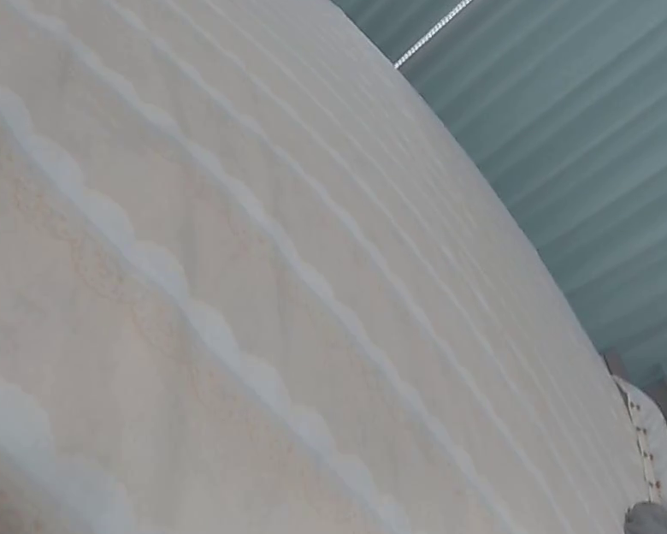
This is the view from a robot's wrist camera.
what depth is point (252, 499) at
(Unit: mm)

128

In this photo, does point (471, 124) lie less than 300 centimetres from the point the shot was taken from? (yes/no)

yes

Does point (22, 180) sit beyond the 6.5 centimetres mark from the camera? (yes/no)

yes

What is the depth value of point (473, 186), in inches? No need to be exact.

37

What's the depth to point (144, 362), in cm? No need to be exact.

12

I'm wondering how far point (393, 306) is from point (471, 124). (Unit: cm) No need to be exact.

131

